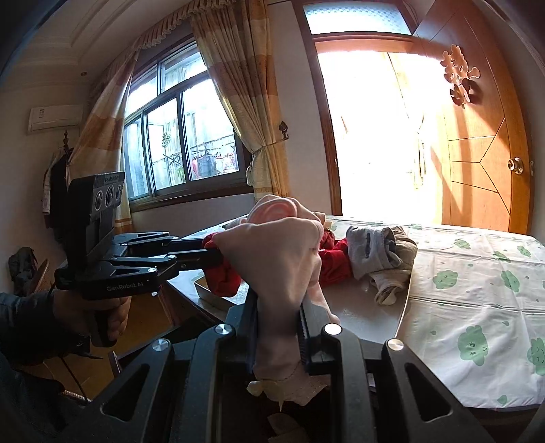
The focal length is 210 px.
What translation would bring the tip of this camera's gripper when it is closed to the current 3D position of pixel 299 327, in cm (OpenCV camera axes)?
(1.0, 0.6, -3.9)

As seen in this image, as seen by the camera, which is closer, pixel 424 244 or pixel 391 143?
pixel 424 244

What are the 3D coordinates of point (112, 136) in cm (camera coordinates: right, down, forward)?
(-154.0, -94.3, 137.5)

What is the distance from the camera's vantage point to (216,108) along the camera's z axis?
137.9 cm

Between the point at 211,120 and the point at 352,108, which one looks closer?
the point at 211,120

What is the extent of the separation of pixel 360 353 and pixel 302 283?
0.049m

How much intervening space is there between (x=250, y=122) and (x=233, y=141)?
29.5 cm

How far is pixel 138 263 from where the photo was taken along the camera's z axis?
154 millimetres

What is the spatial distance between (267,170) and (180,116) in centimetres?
103.8

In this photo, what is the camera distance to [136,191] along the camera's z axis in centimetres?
188.6

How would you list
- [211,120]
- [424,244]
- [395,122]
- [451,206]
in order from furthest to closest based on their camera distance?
[395,122] > [211,120] > [451,206] > [424,244]

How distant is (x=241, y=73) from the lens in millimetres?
1069

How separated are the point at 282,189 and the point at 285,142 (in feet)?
1.002

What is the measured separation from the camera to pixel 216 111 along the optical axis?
138.8 centimetres

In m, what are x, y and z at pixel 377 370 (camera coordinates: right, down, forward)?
(0.040, 0.053, 0.062)

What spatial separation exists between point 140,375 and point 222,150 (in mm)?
1633

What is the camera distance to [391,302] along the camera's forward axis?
235 millimetres

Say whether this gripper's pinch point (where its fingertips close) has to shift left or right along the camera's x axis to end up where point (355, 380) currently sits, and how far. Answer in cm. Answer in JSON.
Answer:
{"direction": "right", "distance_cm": 2.5}

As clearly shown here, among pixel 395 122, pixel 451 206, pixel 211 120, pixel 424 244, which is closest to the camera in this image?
pixel 424 244

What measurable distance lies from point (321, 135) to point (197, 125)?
1.020m

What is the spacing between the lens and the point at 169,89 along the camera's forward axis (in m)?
1.409

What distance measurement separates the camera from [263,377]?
0.326 feet

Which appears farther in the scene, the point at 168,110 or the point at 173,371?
the point at 168,110

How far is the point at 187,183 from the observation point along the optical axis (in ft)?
5.364

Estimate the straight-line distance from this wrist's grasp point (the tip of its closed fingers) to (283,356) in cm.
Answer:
4.2

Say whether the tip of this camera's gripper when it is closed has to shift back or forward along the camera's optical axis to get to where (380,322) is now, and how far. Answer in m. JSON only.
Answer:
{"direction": "forward", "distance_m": 0.086}

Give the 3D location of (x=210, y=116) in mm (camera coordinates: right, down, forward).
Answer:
(-510, -943, 1418)
